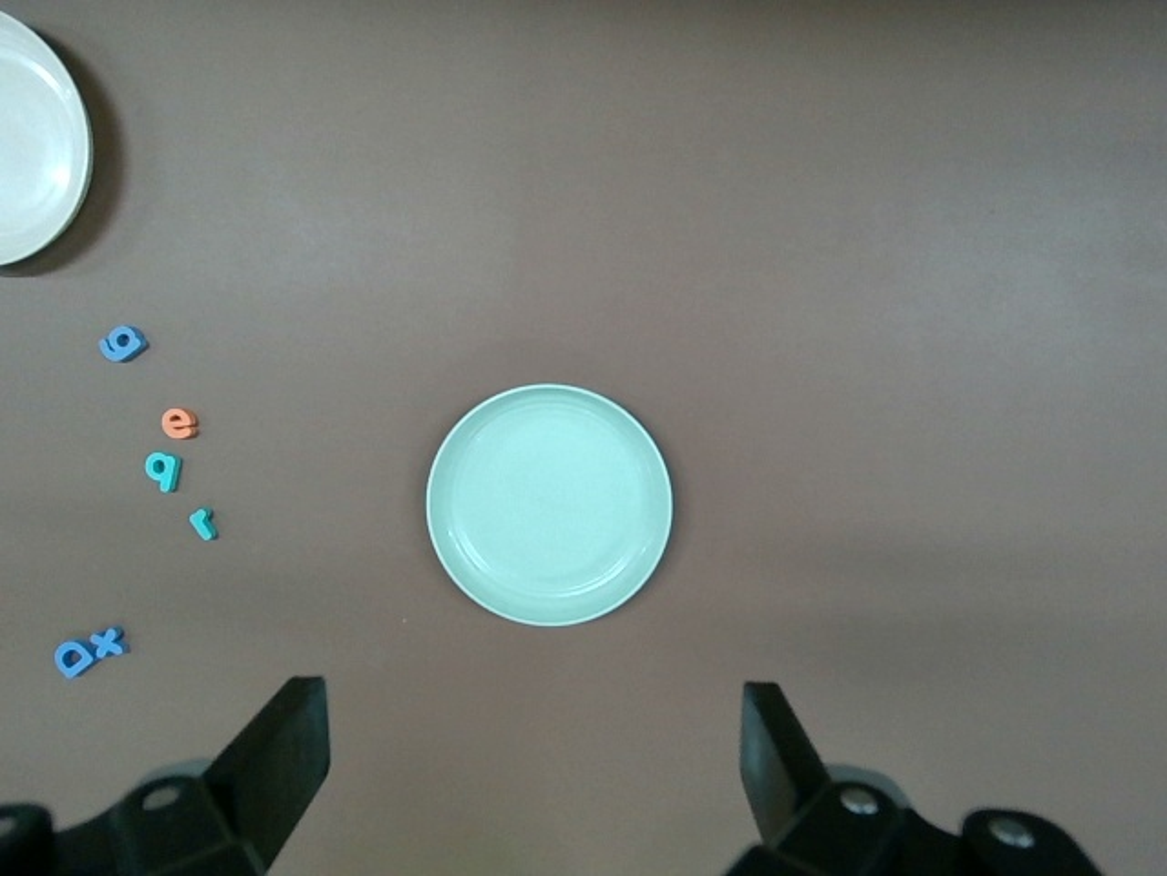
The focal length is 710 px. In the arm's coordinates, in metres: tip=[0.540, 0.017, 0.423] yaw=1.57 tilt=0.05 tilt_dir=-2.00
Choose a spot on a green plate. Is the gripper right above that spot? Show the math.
Green plate: pixel (549, 497)
Where the gripper would land: (592, 463)
Offset right in the image ≈ -0.036 m
Offset up in the image ≈ -0.028 m
Image right, in the arm's axes = (cos(yaw), sin(yaw)) = (cos(1.57), sin(1.57)) = (0.001, 1.000)
Image up, in the arm's axes = (-sin(yaw), cos(yaw)) = (-1.000, 0.001)
Move = offset right * image right + offset up * image up = -0.036 * (0.001, 1.000) + (-0.028) * (-1.000, 0.001) = (0.028, -0.036) m
Goal = tip + move = (0.540, 0.017) + (0.028, -0.036) = (0.568, -0.019) m
Distance to move = sqrt(0.028^2 + (-0.036)^2) = 0.046 m
Lined up (within 0.02 m)? 0.046 >= 0.02, so no
